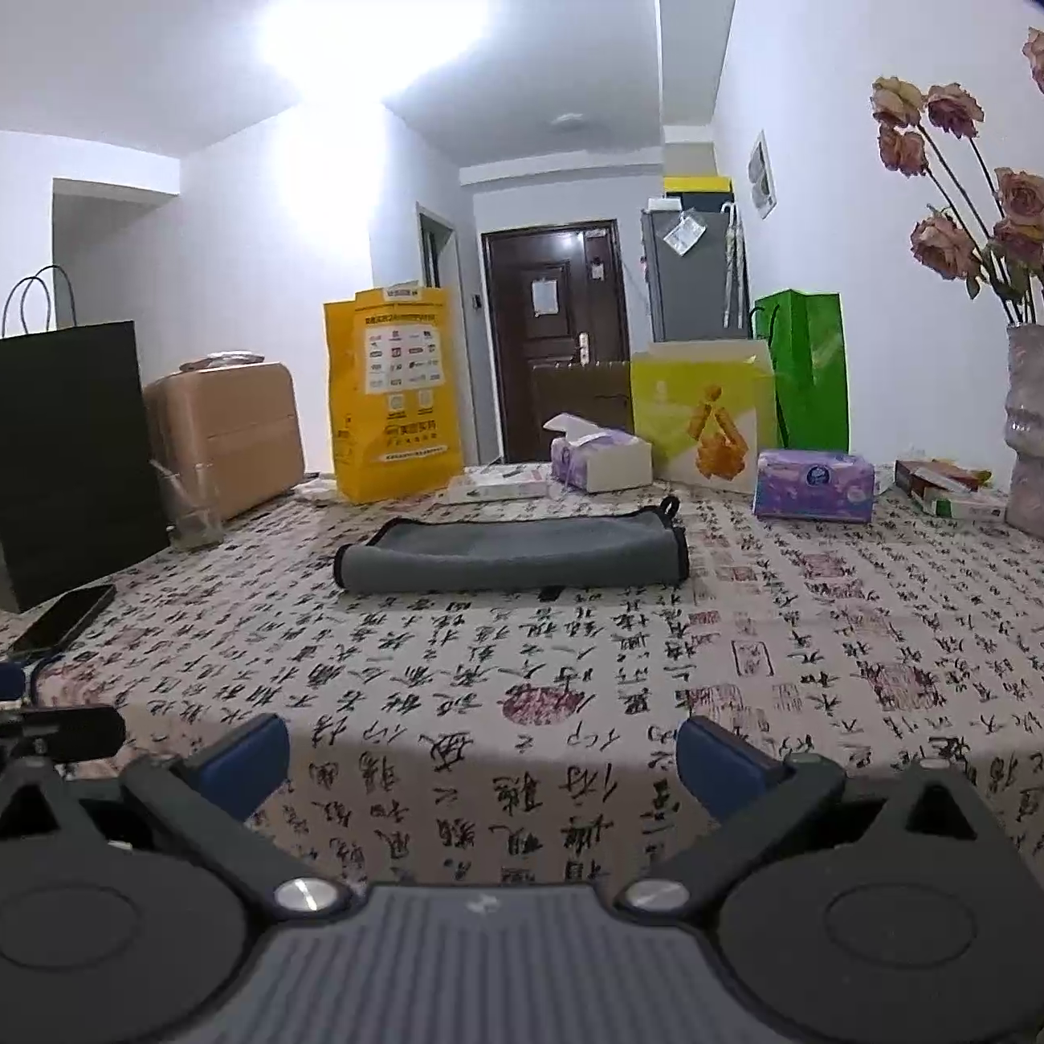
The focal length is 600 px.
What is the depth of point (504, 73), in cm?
252.6
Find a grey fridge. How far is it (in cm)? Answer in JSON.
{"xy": [686, 284], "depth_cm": 290.3}
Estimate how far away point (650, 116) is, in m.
3.095
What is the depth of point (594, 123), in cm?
327.2
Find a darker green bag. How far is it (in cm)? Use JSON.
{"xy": [802, 328], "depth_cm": 65.6}
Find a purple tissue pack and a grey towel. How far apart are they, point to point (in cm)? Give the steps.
Purple tissue pack: pixel (797, 483), depth ~ 56.5 cm
Grey towel: pixel (633, 548), depth ~ 45.3 cm
Gap across the image ~ 22.8 cm
Depth gap = 56.5 - 45.3 = 11.2 cm
Straight-line distance = sqrt(gap across the image**2 + depth gap**2) = sqrt(22.8**2 + 11.2**2) = 25.4 cm
